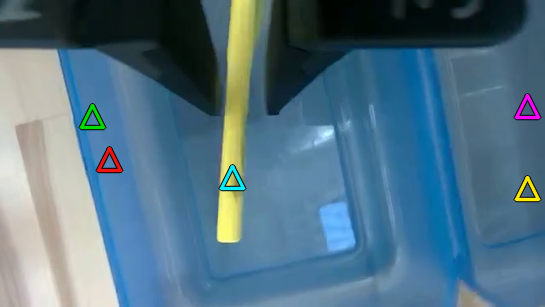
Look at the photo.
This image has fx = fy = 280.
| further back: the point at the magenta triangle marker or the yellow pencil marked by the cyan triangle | The point at the magenta triangle marker. |
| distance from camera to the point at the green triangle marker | 0.134 meters. |
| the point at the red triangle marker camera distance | 0.139 meters. |
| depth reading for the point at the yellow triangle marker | 0.150 meters. |
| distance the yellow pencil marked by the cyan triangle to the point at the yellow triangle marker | 0.162 meters. |
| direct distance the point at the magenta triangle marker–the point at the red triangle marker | 0.224 meters. |
